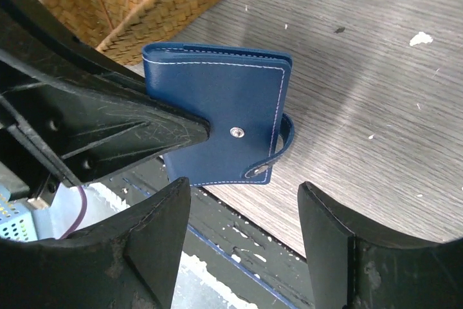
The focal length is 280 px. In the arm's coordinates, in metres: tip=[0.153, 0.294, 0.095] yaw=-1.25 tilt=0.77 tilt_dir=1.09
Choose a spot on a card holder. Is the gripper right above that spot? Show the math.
Card holder: at (222, 82)
Where the gripper would land: (305, 145)
Error right in the picture ≈ -0.022 m
Error up in the picture ≈ 0.052 m
Picture right, in the arm's axes = (cos(yaw), sin(yaw)) = (cos(-1.25), sin(-1.25)) = (0.315, -0.949)
Picture up, in the arm's axes = (-sin(yaw), cos(yaw)) = (0.949, 0.315)
Move = error right * picture right + error up * picture up = -0.022 * (0.315, -0.949) + 0.052 * (0.949, 0.315) = (0.042, 0.037) m
Goal = tip + move = (0.153, 0.294) + (0.042, 0.037) = (0.195, 0.331) m
Distance to move = sqrt(0.042^2 + 0.037^2) = 0.056 m
Lined up (within 0.02 m)? 0.056 >= 0.02, so no
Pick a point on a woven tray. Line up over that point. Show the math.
Woven tray: at (114, 33)
Where the gripper would land: (305, 145)
Error right in the picture ≈ -0.121 m
Error up in the picture ≈ 0.079 m
Picture right, in the arm's axes = (cos(yaw), sin(yaw)) = (cos(-1.25), sin(-1.25)) = (0.315, -0.949)
Picture up, in the arm's axes = (-sin(yaw), cos(yaw)) = (0.949, 0.315)
Move = error right * picture right + error up * picture up = -0.121 * (0.315, -0.949) + 0.079 * (0.949, 0.315) = (0.037, 0.140) m
Goal = tip + move = (0.153, 0.294) + (0.037, 0.140) = (0.190, 0.434) m
Distance to move = sqrt(0.037^2 + 0.140^2) = 0.145 m
Lined up before moving (within 0.02 m)? 0.145 >= 0.02, so no
